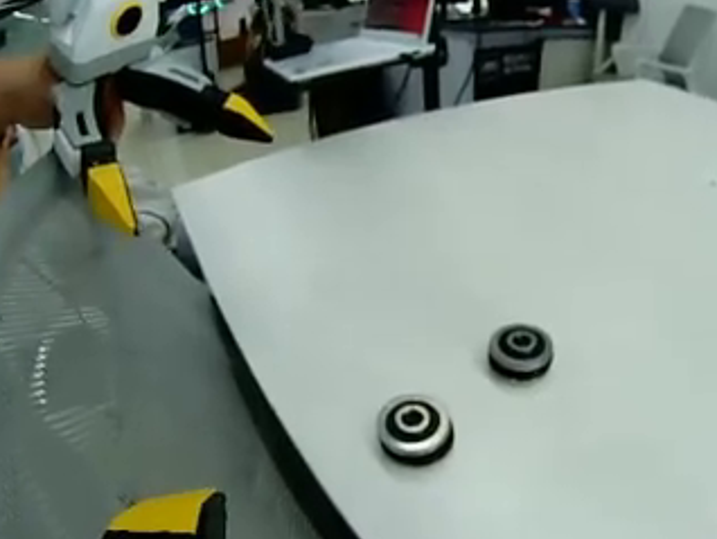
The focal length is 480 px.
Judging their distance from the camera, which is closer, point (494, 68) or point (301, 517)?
point (301, 517)

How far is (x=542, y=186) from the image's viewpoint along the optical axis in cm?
52.2

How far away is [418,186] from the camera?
1.819ft

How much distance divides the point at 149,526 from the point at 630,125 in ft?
2.849

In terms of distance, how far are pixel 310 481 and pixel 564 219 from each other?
356 mm

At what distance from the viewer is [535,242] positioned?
424 millimetres

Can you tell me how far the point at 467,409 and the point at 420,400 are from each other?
3.4 cm

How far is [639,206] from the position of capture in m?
0.464

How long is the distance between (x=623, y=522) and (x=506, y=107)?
0.782 m

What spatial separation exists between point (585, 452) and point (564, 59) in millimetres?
2448

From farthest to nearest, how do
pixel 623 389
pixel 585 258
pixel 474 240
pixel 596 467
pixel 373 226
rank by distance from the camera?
pixel 373 226, pixel 474 240, pixel 585 258, pixel 623 389, pixel 596 467

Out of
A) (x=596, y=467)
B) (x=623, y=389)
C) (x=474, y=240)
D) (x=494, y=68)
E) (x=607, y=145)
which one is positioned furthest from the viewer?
(x=494, y=68)

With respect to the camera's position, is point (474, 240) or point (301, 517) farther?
point (474, 240)

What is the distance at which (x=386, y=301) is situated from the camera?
14.94 inches

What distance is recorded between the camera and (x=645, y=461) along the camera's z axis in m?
0.220

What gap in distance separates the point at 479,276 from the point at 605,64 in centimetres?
239.1

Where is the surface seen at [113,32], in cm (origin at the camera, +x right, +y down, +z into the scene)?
(-17.6, -15.1, 26.3)

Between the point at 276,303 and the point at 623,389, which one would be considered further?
the point at 276,303

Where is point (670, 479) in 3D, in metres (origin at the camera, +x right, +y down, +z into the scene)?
(0.166, 0.122, 0.206)

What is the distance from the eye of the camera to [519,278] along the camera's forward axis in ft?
1.247

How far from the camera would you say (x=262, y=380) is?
12.87 inches

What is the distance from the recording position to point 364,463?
0.850 ft

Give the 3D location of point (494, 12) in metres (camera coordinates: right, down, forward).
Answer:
(0.676, -1.436, 2.296)
